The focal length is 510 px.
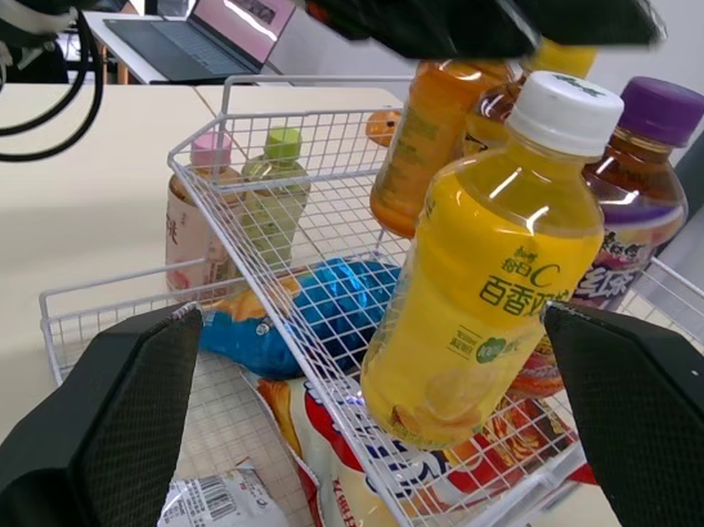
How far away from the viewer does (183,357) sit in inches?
3.51

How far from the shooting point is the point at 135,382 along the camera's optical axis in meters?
0.067

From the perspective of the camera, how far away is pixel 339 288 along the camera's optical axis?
35.7cm

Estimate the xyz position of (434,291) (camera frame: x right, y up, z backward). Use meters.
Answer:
(0.029, -0.010, -0.180)

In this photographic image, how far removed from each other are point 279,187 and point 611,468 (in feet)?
0.988

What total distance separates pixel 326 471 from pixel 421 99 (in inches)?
8.83

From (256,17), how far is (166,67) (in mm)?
229

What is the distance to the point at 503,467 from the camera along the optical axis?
0.956ft

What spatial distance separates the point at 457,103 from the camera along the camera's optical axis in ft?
0.929

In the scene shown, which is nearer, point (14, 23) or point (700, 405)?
point (700, 405)

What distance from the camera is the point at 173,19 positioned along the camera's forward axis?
1.102m

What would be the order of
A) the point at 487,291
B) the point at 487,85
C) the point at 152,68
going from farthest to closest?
1. the point at 152,68
2. the point at 487,85
3. the point at 487,291

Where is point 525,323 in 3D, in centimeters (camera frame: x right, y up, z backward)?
(6.0, -2.1, -17.3)

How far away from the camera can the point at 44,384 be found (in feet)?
1.086

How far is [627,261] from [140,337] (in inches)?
7.71

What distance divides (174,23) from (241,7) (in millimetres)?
158

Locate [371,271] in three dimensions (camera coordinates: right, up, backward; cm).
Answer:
(1.4, -0.6, -36.9)

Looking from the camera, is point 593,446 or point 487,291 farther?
point 487,291

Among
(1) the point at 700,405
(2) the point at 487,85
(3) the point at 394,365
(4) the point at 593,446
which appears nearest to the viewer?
(1) the point at 700,405

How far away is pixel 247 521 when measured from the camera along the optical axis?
266 millimetres

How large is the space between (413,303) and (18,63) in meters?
0.254

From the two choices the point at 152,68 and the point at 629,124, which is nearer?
the point at 629,124

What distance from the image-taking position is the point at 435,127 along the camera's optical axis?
0.294 meters
